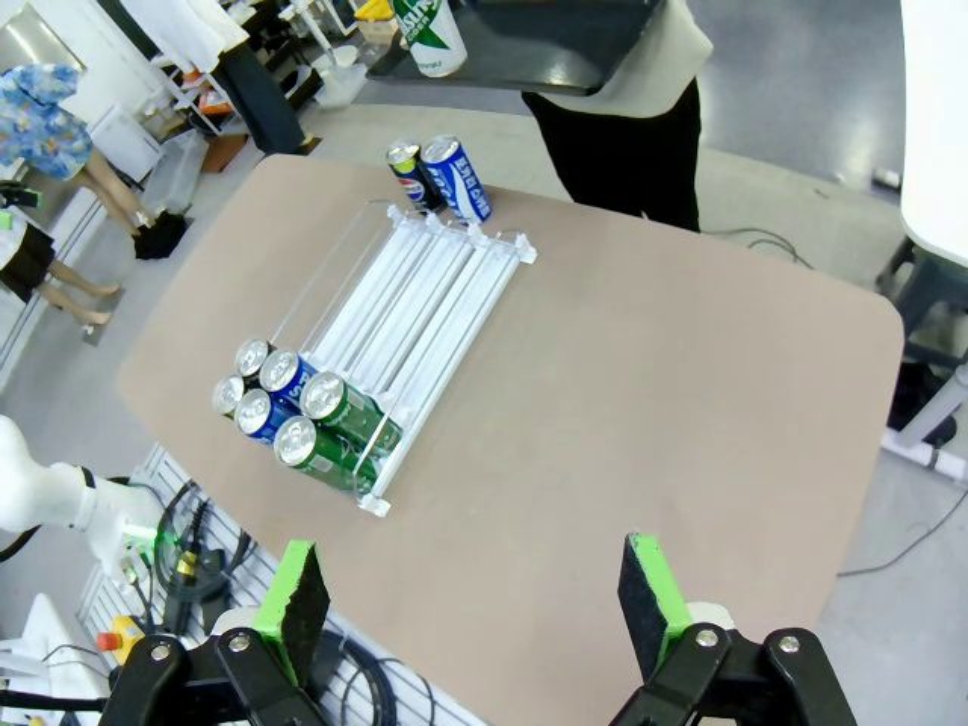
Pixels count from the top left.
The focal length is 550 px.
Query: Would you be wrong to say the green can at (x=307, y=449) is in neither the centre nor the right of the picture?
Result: no
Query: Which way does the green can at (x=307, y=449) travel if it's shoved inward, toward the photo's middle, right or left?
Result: right
